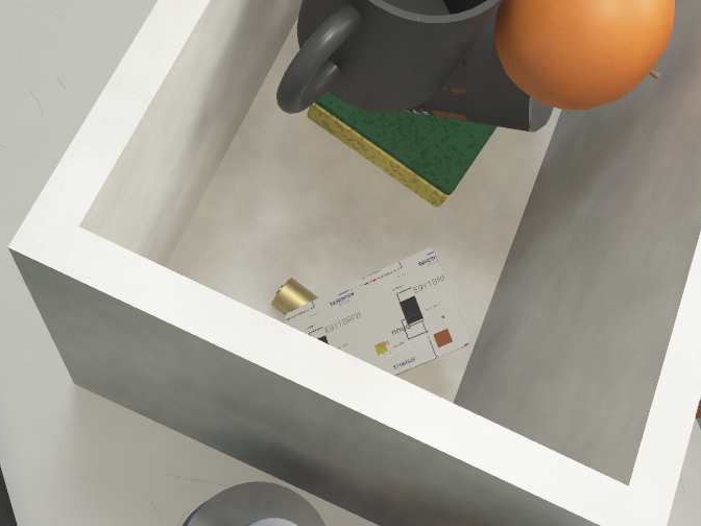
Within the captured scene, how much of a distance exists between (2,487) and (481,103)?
29.3 cm

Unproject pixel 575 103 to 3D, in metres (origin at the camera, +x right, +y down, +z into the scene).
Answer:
(0.091, -0.065, 0.356)

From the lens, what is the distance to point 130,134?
0.251 metres

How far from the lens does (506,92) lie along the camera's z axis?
1.348 feet

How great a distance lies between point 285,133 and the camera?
0.502 meters

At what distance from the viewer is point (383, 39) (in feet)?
1.083

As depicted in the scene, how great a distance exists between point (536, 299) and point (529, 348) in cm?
3.3

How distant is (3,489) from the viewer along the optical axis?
1.331 ft

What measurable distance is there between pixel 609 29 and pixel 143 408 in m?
0.266

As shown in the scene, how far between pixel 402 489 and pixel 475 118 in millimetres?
197

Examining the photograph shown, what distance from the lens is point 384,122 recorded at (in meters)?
0.489

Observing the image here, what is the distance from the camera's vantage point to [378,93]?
0.373 m

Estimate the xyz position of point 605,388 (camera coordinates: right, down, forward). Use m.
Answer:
(0.086, 0.042, 0.296)

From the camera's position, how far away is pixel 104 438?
43.3cm

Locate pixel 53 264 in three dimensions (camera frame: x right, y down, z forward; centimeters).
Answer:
(-8.1, 0.0, 23.4)

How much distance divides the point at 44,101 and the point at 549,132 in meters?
0.301

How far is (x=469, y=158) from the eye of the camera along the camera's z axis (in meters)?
0.493
